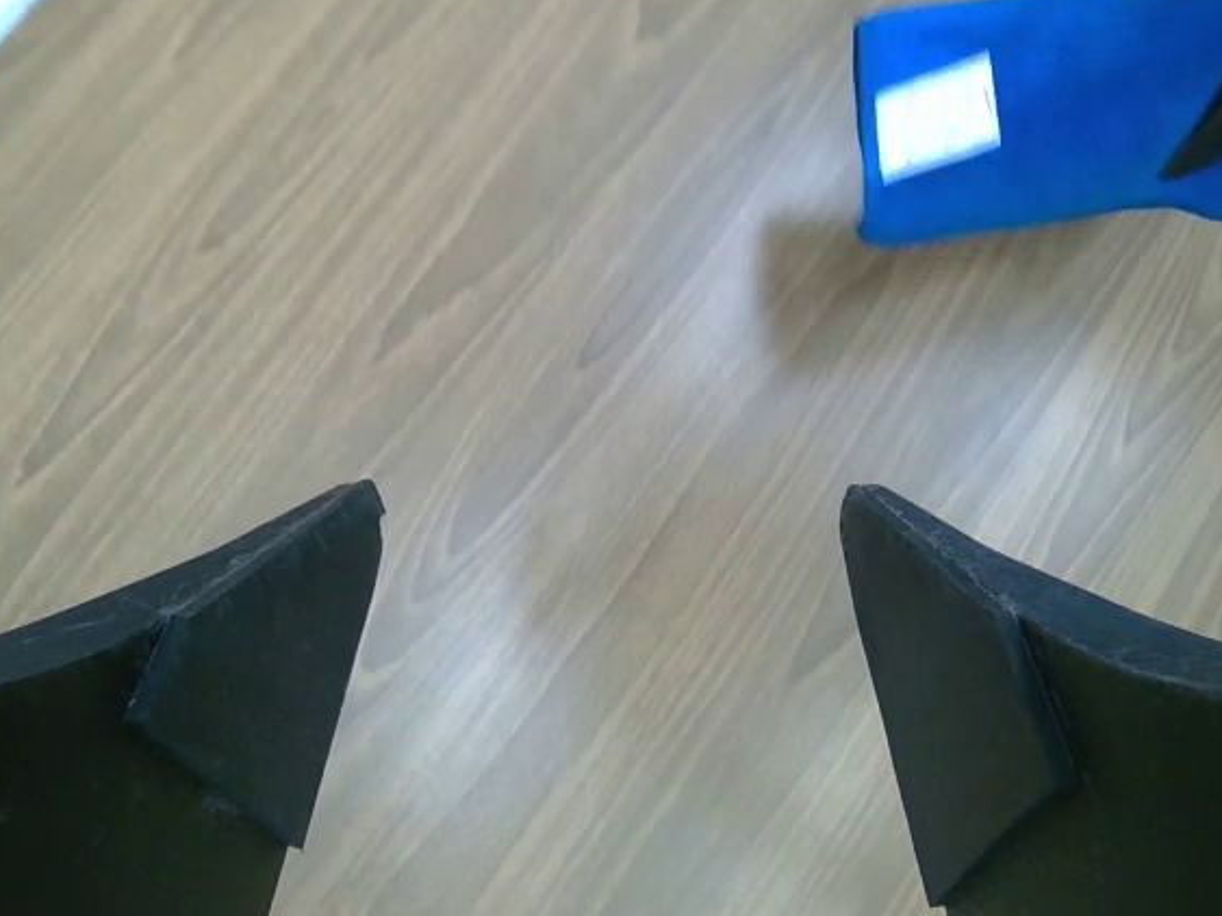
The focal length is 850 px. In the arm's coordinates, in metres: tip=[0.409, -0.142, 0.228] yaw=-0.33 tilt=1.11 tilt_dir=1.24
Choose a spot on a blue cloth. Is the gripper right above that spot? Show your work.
Blue cloth: pixel (1105, 74)
Going straight down, the gripper lands at: (628, 554)
Offset right in the image ≈ 0.145 m
Offset up in the image ≈ 0.135 m
Image right, in the arm's axes = (cos(yaw), sin(yaw)) = (cos(-0.33), sin(-0.33)) = (0.946, -0.324)
Image up, in the arm's axes = (-sin(yaw), cos(yaw)) = (0.324, 0.946)
Move = offset right × image right + offset up × image up = 0.145 × (0.946, -0.324) + 0.135 × (0.324, 0.946) = (0.181, 0.081) m
Target = tip + move = (0.409, -0.142) + (0.181, 0.081) = (0.590, -0.061) m
Length of the move = √(0.181² + 0.081²) = 0.198 m
Lined up (within 0.02 m)? 0.198 ≥ 0.02, so no
